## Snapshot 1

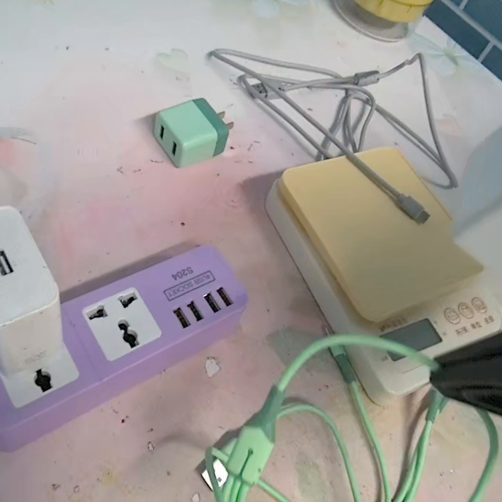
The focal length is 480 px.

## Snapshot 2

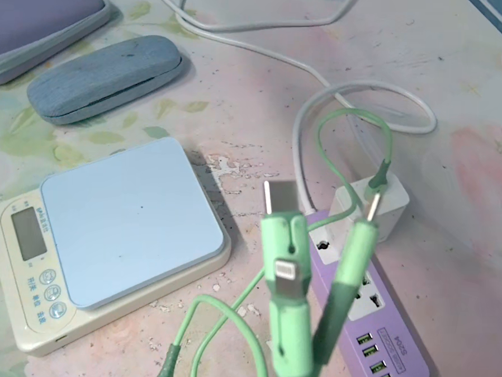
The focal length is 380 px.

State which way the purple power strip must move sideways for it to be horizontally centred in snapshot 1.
Right
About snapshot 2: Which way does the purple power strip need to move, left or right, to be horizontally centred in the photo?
Left
